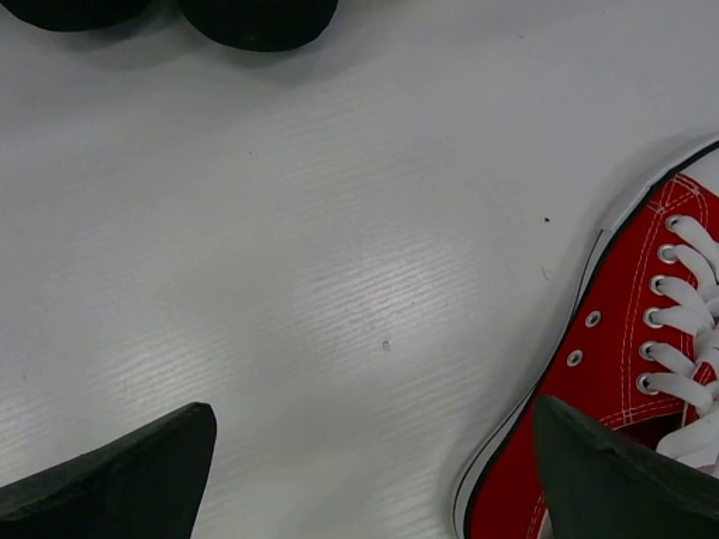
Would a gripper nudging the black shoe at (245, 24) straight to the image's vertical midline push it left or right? right
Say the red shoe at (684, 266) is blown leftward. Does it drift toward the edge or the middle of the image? the middle
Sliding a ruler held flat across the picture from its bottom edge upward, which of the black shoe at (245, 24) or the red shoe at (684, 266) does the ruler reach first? the red shoe
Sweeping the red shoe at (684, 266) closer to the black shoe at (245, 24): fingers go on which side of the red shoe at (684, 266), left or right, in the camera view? right
